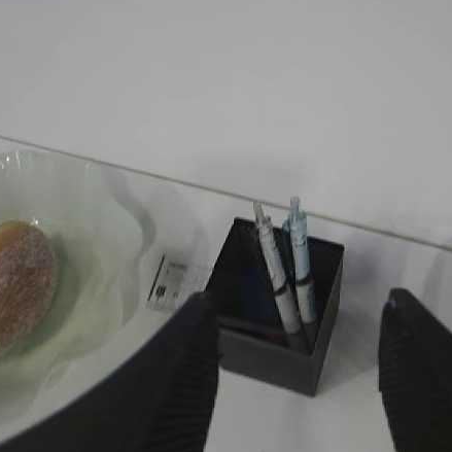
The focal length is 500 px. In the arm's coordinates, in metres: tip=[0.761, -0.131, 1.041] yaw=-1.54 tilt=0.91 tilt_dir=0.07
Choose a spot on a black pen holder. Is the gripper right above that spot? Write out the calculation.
Black pen holder: at (278, 351)
Spot straight below the gripper: (307, 409)
Error right in the picture ≈ -0.015 m
Error up in the picture ≈ 0.021 m
Picture right, in the arm's axes = (cos(yaw), sin(yaw)) = (cos(-1.54), sin(-1.54)) = (0.031, -1.000)
Picture up, in the arm's axes = (-sin(yaw), cos(yaw)) = (1.000, 0.031)
Move = error right × picture right + error up × picture up = -0.015 × (0.031, -1.000) + 0.021 × (1.000, 0.031) = (0.021, 0.016) m
Target = tip + move = (0.761, -0.131) + (0.021, 0.016) = (0.782, -0.115) m
Length of the move = √(0.021² + 0.016²) = 0.026 m
Lined up (within 0.02 m)? 0.026 ≥ 0.02, so no
